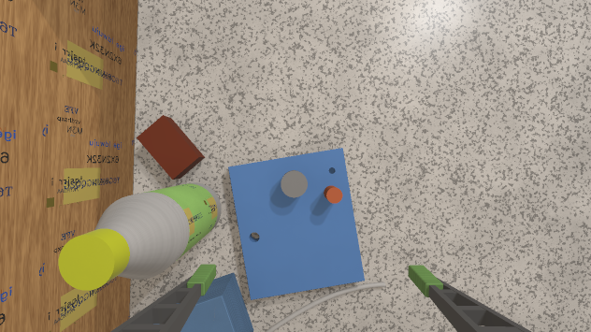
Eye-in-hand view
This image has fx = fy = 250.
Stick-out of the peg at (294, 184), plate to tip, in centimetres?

1.7

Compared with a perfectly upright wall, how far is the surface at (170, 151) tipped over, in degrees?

90

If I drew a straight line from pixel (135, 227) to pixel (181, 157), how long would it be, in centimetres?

12.0

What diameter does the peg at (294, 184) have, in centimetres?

2.7

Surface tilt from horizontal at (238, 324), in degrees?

90

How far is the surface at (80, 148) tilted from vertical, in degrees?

0

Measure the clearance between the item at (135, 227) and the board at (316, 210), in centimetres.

1.9

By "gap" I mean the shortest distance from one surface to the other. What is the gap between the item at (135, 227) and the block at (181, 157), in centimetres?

0.8

